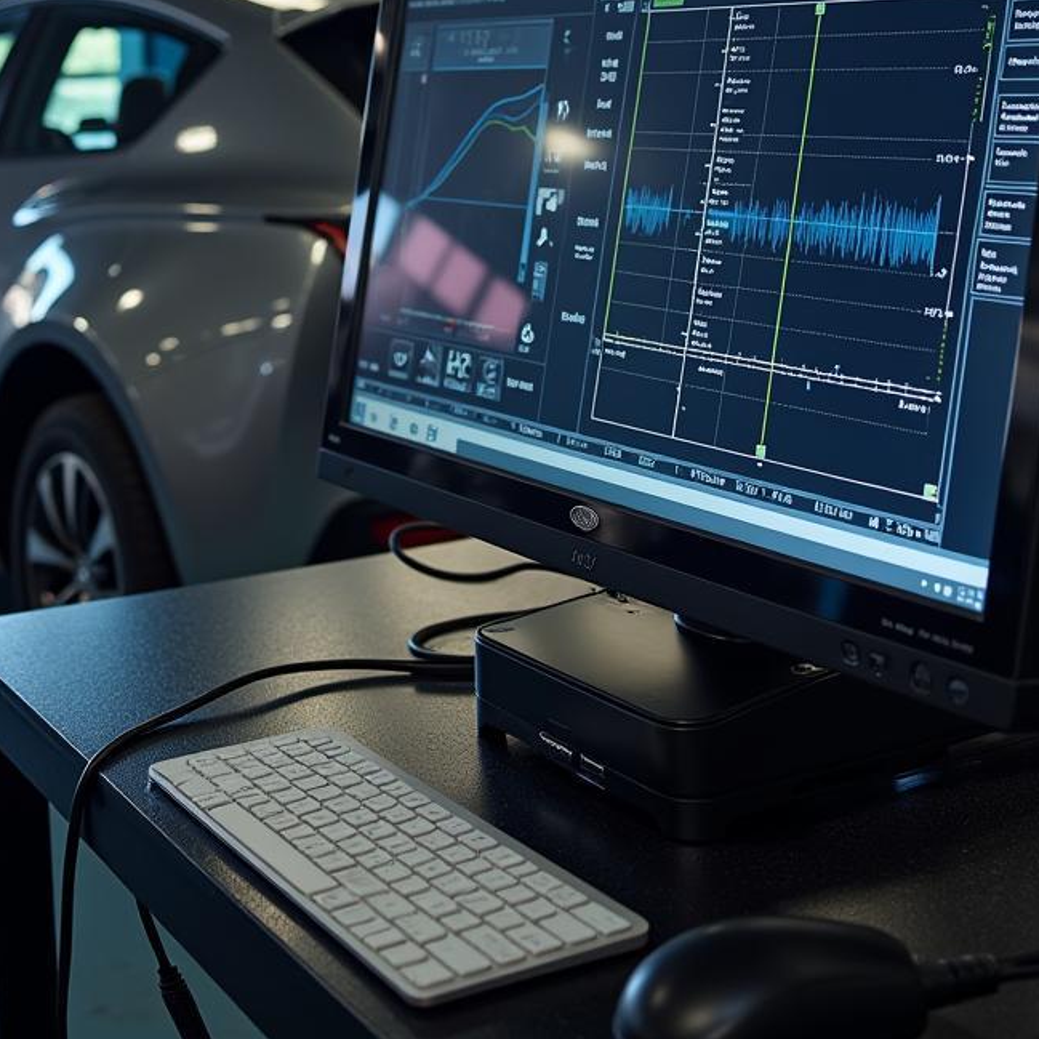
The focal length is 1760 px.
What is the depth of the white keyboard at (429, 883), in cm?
94.7
